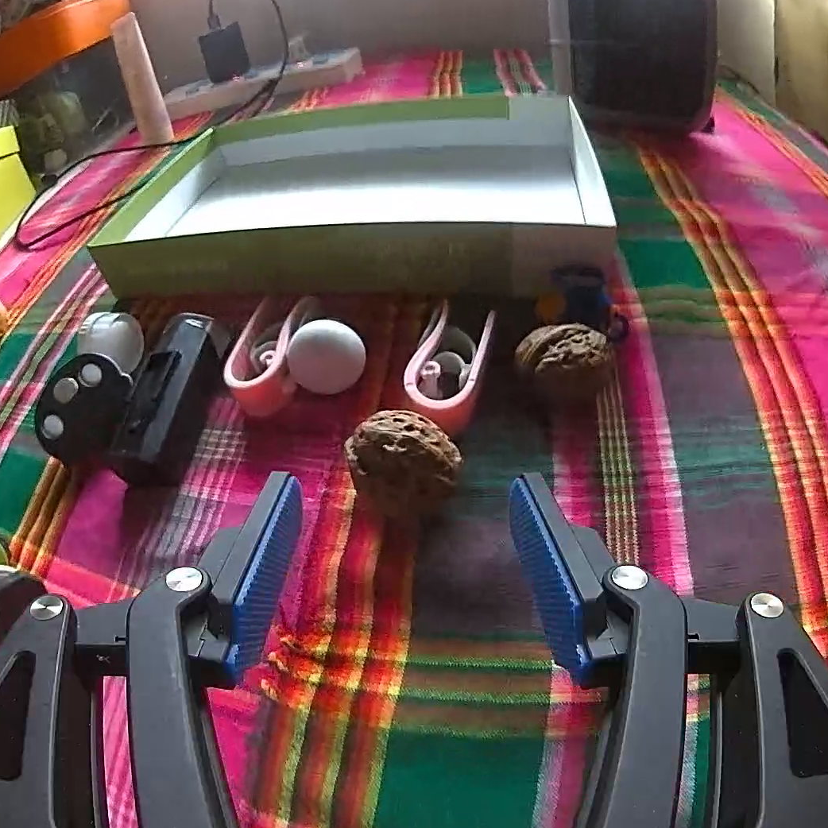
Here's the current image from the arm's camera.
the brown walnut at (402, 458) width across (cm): 2.9
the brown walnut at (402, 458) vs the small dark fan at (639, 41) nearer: brown walnut
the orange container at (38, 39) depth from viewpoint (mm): 362
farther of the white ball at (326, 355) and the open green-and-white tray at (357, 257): open green-and-white tray
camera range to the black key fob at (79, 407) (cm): 15.7
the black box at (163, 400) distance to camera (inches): 5.9
